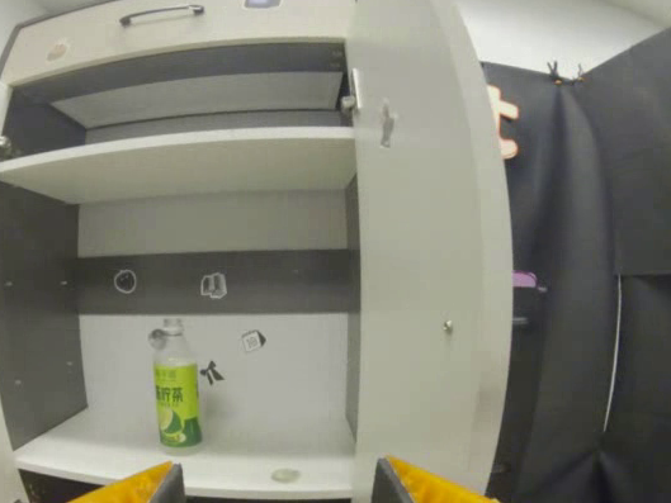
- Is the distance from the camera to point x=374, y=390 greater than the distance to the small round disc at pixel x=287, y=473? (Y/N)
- N
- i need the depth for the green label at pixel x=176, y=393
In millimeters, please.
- 509 mm
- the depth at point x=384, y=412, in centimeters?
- 32.2 cm
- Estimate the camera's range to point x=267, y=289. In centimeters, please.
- 65.4 cm
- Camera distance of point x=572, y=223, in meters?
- 1.004 m
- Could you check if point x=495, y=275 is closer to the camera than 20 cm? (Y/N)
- Y
